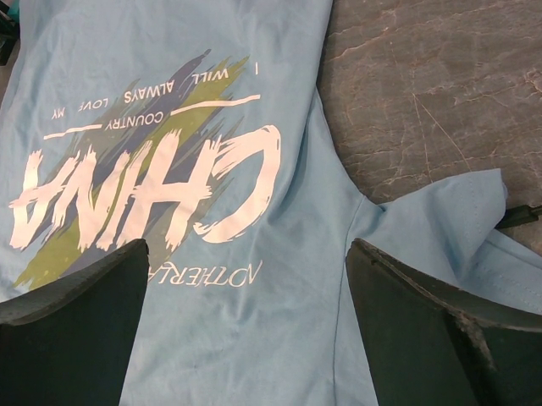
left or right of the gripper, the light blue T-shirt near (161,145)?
left

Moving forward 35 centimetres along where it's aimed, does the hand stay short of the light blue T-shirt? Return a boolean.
false

